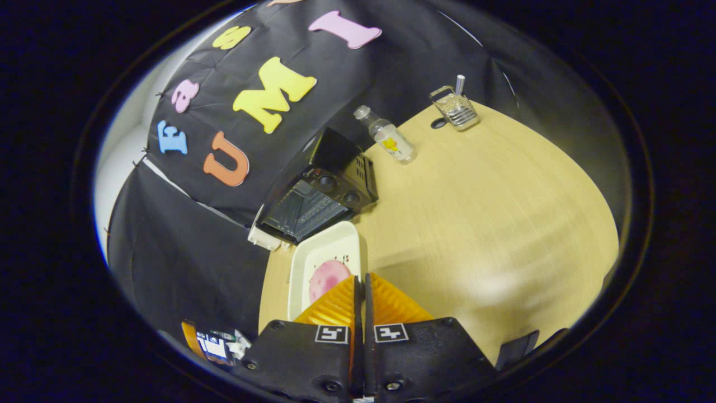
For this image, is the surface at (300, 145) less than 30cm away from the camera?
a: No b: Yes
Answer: a: No
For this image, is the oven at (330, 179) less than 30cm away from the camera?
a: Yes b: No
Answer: b: No
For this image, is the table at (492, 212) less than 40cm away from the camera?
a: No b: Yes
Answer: b: Yes
